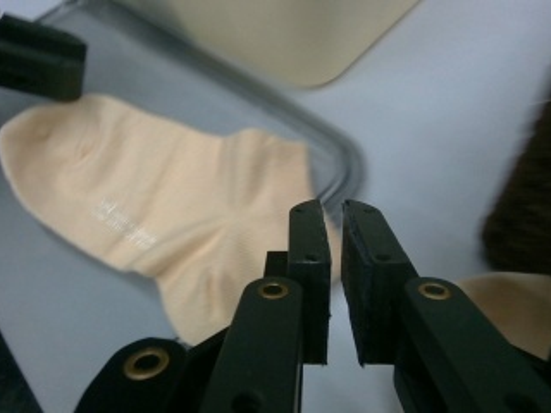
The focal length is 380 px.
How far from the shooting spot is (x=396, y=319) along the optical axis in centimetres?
7.1

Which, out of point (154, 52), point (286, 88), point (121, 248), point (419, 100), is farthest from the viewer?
point (154, 52)

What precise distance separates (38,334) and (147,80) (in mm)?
158

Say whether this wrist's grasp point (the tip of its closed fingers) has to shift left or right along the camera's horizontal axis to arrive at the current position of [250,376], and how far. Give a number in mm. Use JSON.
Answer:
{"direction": "left", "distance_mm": 20}

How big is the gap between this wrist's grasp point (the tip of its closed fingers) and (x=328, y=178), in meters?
0.067

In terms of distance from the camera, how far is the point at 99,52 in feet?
0.894

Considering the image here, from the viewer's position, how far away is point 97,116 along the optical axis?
212mm

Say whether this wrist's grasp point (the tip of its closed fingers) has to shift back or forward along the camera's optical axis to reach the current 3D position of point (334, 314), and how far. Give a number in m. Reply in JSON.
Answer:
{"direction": "forward", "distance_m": 0.026}

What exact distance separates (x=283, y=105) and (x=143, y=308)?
0.404 ft

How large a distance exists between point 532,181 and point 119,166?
0.587 ft

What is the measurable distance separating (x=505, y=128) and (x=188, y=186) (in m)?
0.154

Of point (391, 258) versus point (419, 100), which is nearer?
point (391, 258)

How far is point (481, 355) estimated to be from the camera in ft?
0.164

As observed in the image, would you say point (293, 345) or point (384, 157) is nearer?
point (293, 345)

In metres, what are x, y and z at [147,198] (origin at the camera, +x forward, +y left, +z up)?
(0.182, 0.060, 0.004)

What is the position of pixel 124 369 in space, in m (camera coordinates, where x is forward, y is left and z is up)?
(0.054, 0.021, -0.023)

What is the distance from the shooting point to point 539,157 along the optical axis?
91 mm

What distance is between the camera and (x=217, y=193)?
0.171m

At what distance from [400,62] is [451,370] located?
19.8 cm

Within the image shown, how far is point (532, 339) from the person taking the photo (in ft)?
0.311

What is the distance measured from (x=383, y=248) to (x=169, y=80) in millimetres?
207

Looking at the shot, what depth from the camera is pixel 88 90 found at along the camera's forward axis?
0.824ft

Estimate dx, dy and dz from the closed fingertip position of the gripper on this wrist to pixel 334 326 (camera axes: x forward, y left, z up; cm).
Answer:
(2.5, -0.6, -3.7)

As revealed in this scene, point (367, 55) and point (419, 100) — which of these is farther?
point (367, 55)

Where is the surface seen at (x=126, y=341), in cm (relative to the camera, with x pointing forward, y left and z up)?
(15.5, 6.0, -5.5)

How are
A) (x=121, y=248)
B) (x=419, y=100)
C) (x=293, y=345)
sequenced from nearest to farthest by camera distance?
(x=293, y=345) < (x=121, y=248) < (x=419, y=100)

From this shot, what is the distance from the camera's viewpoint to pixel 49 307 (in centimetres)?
17.2
